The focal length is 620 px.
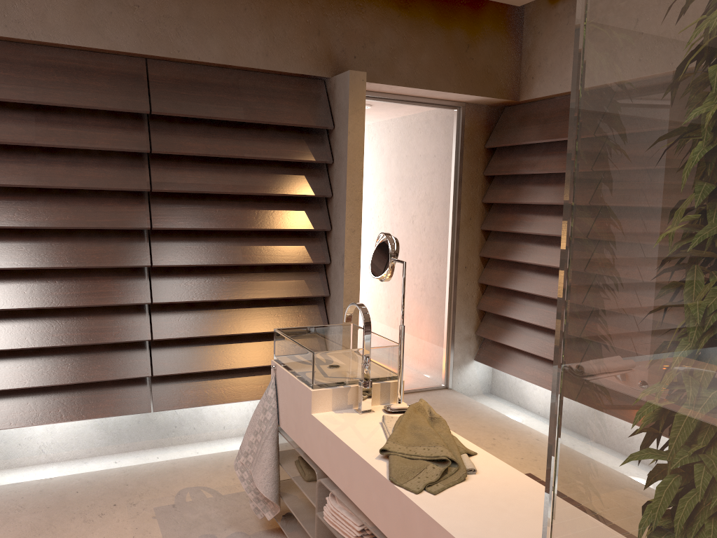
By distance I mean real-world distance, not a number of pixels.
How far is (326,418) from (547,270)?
2349 mm

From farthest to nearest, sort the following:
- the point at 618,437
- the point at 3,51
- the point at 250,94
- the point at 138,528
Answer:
the point at 250,94
the point at 3,51
the point at 138,528
the point at 618,437

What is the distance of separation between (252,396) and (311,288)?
685 mm

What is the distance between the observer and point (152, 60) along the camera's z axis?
3.17 meters

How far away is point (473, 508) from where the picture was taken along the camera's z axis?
144cm

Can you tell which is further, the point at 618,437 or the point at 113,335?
the point at 113,335

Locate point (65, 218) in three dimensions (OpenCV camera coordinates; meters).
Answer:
(-1.39, -0.24, 2.95)

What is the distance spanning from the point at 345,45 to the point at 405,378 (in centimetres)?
220

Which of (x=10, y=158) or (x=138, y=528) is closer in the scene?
(x=138, y=528)

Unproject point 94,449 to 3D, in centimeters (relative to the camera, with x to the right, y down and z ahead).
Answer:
(-139, 95, 327)

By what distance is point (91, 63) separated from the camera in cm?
302

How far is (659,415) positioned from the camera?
855 mm

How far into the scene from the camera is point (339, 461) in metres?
1.85

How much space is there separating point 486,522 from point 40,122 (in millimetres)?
2632

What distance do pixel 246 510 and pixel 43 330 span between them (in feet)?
4.31

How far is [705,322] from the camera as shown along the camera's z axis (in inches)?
31.2

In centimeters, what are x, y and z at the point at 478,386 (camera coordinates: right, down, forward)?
(88, 86, 454)

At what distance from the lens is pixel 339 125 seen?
3.42 m

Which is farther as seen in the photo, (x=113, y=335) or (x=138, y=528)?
(x=113, y=335)

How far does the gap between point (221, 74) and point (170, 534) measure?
2.25 metres

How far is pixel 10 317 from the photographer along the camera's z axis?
2.94m

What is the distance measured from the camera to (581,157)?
3.19 ft

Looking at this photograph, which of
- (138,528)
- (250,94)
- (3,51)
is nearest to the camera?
(138,528)
